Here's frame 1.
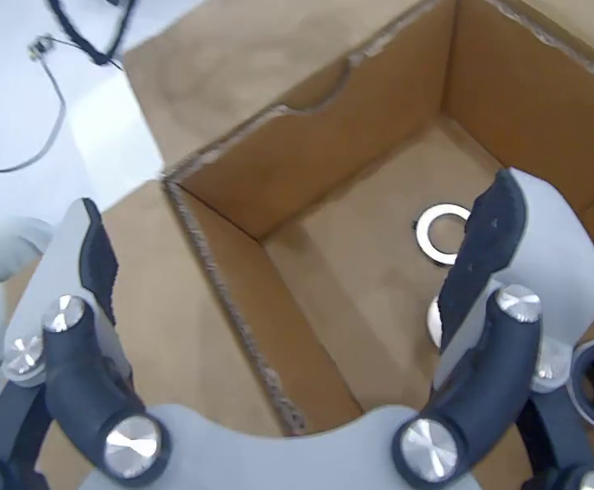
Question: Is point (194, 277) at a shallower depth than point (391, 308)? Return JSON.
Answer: {"value": true}

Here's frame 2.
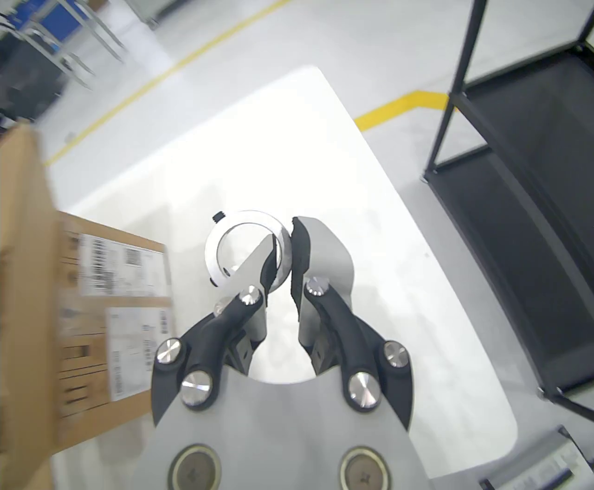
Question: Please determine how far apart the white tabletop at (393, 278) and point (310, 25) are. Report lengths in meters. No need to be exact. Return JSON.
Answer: {"value_m": 1.84}

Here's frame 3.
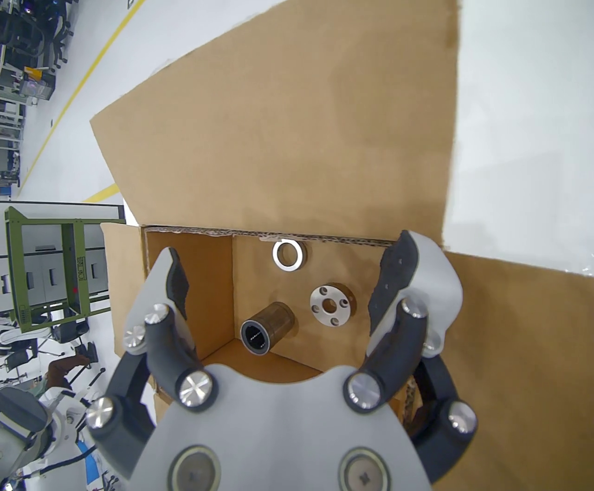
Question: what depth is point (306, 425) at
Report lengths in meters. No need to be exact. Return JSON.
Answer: {"value_m": 0.05}

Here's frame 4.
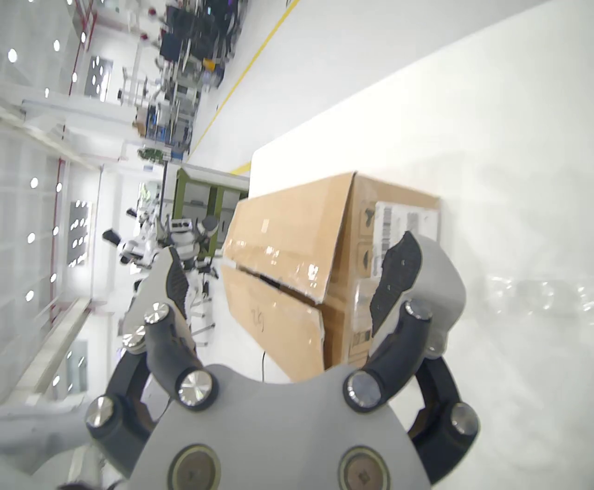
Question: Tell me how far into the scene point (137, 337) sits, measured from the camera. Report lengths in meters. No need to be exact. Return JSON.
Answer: {"value_m": 0.07}

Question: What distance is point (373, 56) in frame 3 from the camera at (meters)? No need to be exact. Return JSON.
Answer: {"value_m": 0.09}

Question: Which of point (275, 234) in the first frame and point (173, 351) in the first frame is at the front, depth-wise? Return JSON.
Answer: {"value": "point (173, 351) in the first frame"}

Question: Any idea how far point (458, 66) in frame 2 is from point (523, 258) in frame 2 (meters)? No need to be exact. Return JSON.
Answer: {"value_m": 0.61}

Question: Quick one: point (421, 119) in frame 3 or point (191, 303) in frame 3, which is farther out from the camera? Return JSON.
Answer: {"value": "point (191, 303) in frame 3"}

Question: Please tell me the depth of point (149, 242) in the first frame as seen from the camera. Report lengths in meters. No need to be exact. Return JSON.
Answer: {"value_m": 0.23}

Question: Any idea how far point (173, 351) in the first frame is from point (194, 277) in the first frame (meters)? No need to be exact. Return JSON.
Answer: {"value_m": 0.04}

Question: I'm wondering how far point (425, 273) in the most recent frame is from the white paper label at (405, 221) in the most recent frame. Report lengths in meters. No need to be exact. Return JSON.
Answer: {"value_m": 0.18}

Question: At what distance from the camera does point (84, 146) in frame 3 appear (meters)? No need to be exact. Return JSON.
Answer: {"value_m": 2.29}

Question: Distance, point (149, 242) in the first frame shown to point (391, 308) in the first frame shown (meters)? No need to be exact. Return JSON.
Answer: {"value_m": 0.20}

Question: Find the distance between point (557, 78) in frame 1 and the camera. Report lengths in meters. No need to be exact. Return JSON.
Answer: {"value_m": 0.21}

